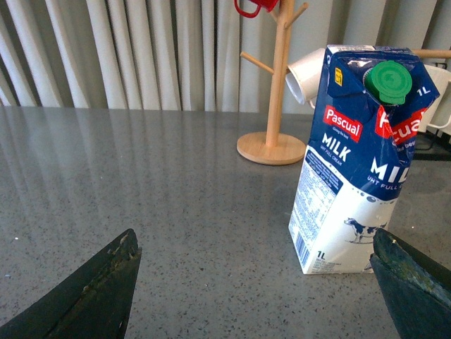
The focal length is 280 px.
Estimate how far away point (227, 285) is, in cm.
26.5
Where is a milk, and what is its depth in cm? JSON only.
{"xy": [356, 155], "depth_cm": 21.7}
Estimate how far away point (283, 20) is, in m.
0.403
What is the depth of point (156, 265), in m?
0.282
